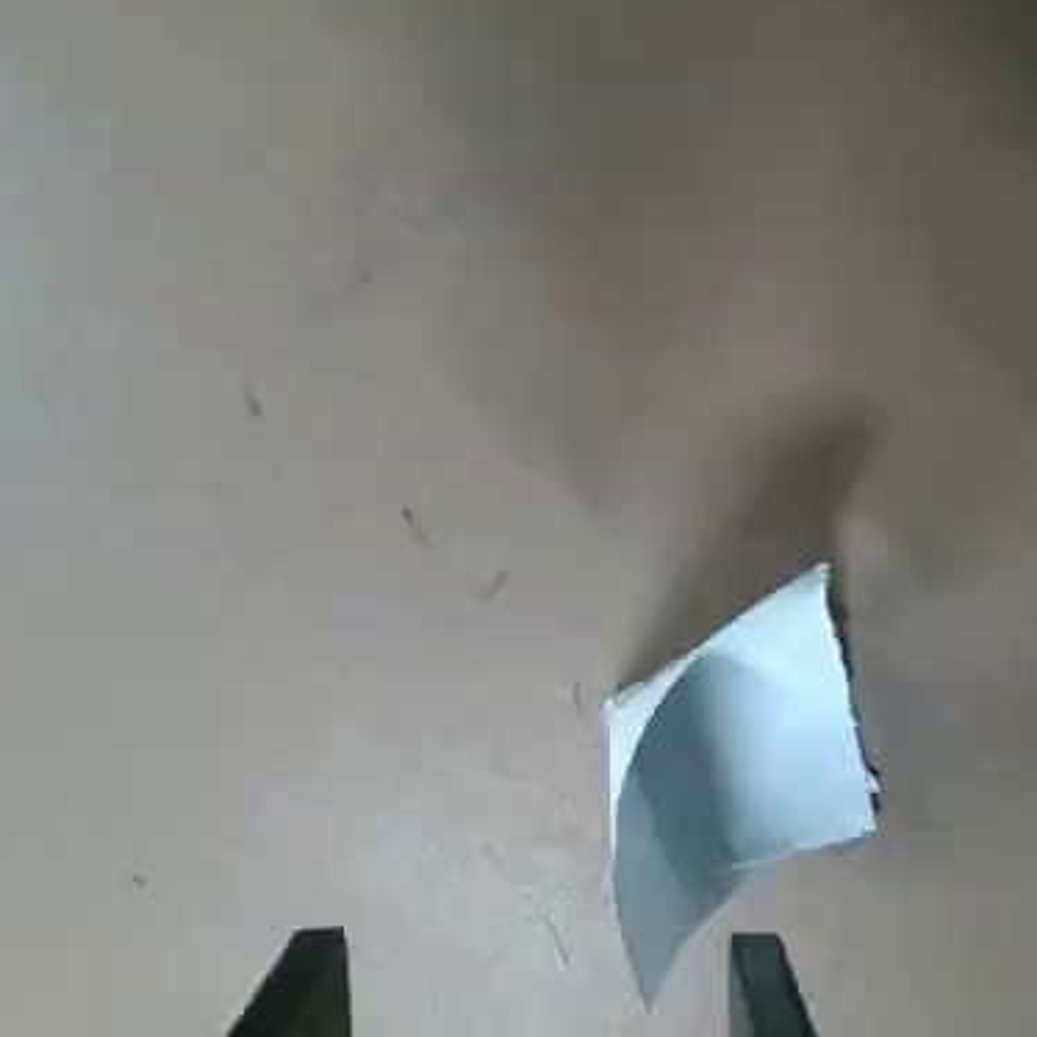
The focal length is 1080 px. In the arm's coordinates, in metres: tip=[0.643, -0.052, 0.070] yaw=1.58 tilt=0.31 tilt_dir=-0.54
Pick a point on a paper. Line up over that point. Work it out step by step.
Paper: at (744, 752)
Where the gripper would land: (605, 778)
Error right in the image ~ 0.026 m
Error up in the image ~ 0.004 m
Image right, in the arm's axes = (cos(yaw), sin(yaw)) = (cos(1.58), sin(1.58)) = (-0.009, 1.000)
Image up, in the arm's axes = (-sin(yaw), cos(yaw)) = (-1.000, -0.009)
Move = error right * image right + error up * image up = 0.026 * (-0.009, 1.000) + 0.004 * (-1.000, -0.009) = (-0.004, 0.026) m
New position = tip + move = (0.643, -0.052) + (-0.004, 0.026) = (0.639, -0.026) m
Length of the move = sqrt((-0.004)**2 + 0.026**2) = 0.026 m
Lined up to begin with (within 0.02 m)? 0.026 >= 0.02, so no
